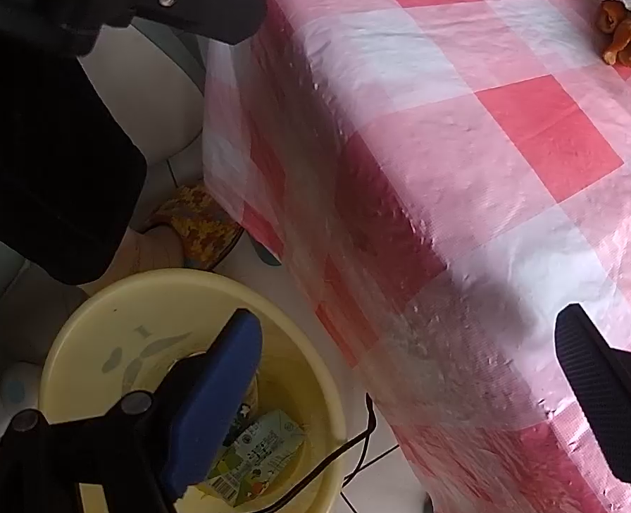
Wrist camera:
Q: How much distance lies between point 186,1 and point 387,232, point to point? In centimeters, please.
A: roughly 9.5 centimeters
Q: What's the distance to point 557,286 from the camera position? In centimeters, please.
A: roughly 12.4 centimeters
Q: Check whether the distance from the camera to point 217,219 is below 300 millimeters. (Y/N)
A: N
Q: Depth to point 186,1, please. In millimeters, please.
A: roughly 86 millimeters
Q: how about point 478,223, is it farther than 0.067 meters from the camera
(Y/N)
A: Y
